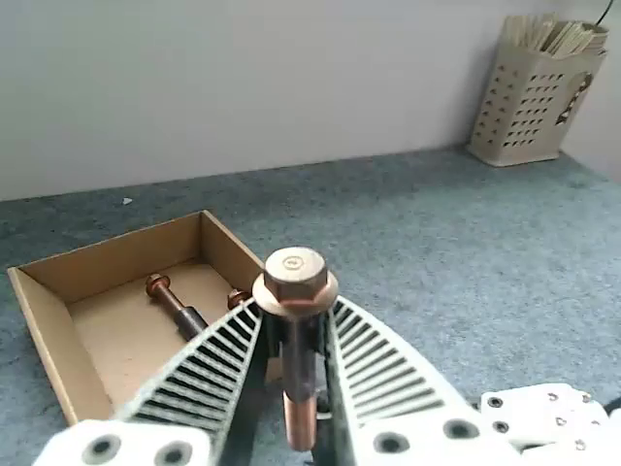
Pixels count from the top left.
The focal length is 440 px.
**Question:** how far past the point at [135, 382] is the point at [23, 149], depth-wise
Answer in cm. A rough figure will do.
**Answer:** 13cm

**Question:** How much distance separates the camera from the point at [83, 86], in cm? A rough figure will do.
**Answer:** 41cm

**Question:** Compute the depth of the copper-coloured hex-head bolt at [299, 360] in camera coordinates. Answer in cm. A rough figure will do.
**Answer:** 12cm

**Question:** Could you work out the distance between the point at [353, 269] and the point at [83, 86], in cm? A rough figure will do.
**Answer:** 31cm

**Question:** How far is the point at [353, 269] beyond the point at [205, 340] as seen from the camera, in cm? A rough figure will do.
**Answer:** 32cm

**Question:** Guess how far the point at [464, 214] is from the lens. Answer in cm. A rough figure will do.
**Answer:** 52cm

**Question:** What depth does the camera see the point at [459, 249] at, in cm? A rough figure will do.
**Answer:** 47cm

